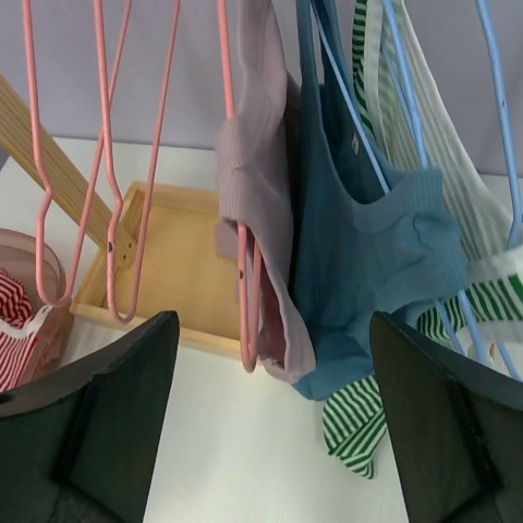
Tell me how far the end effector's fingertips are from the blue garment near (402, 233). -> It's 8.8 cm.
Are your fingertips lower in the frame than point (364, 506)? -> No.
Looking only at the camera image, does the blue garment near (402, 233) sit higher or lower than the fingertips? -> In the camera image, the blue garment near (402, 233) appears higher than the fingertips.
